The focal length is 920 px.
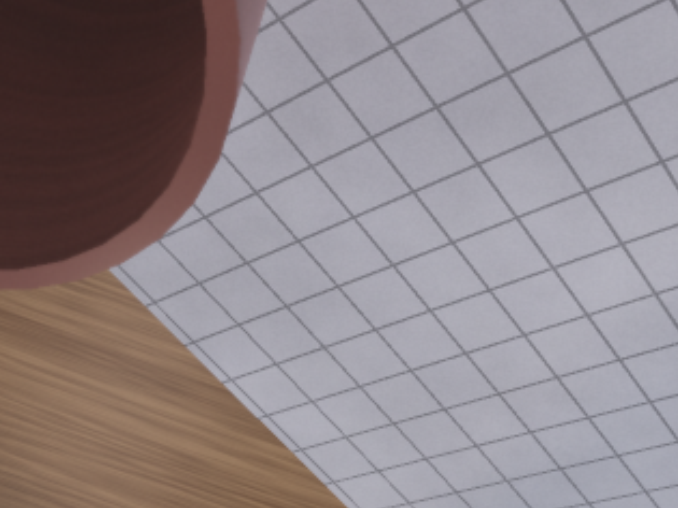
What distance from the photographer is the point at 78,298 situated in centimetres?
26.9

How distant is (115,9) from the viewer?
0.14m

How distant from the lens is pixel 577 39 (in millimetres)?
181

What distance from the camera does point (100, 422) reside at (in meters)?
0.31

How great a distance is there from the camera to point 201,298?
255 mm

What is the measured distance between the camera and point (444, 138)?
8.03 inches

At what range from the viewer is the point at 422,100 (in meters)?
0.20

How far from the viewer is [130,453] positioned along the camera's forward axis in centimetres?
31.8
